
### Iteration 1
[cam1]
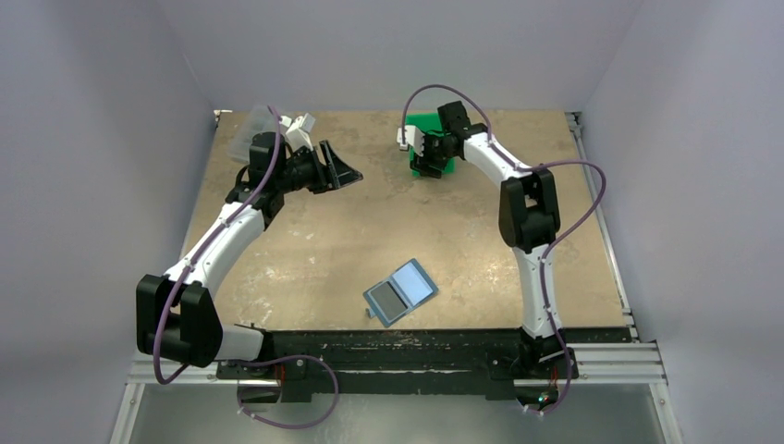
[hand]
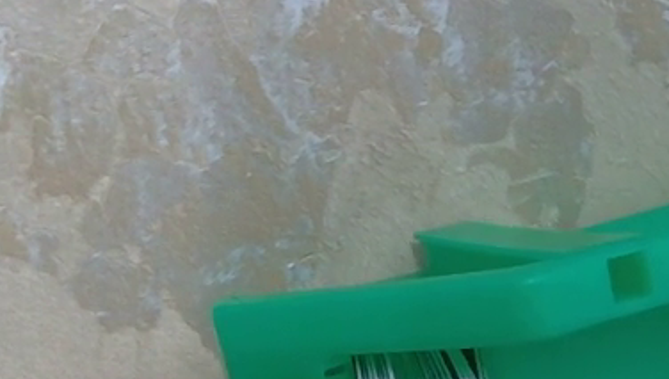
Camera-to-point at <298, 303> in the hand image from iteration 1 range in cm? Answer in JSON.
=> {"value_cm": 13.1}

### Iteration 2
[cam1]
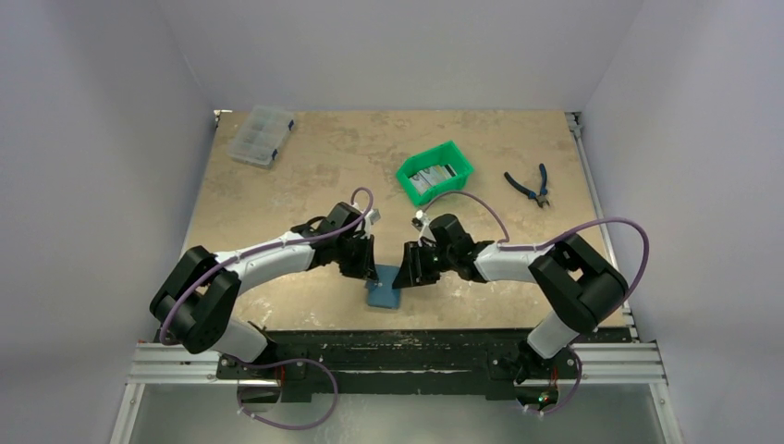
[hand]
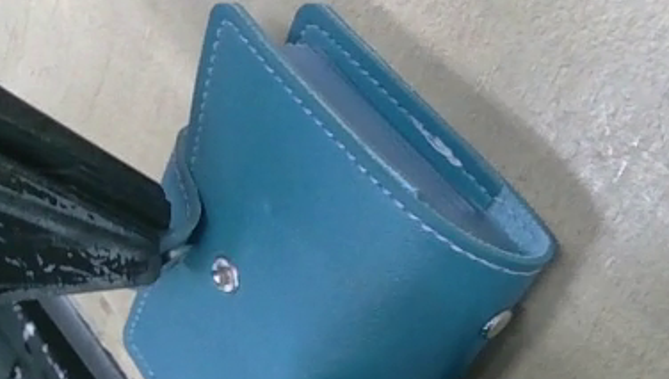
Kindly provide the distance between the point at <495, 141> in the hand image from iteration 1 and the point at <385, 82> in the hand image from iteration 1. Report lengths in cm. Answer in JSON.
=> {"value_cm": 3.1}
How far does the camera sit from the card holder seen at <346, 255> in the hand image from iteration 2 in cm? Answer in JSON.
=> {"value_cm": 13.5}
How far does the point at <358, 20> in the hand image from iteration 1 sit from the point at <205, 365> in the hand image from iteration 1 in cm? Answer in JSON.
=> {"value_cm": 8.6}
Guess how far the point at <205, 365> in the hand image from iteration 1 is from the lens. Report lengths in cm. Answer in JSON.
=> {"value_cm": 17.2}
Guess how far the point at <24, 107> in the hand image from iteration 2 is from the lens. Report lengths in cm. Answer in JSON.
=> {"value_cm": 14.1}
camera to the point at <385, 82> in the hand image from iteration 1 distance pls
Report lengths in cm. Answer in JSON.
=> {"value_cm": 18.3}
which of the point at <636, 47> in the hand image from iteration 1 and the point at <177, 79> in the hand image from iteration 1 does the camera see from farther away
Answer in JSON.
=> {"value": "point at <636, 47> in the hand image from iteration 1"}
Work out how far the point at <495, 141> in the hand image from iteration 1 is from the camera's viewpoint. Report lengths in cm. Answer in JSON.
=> {"value_cm": 19.0}
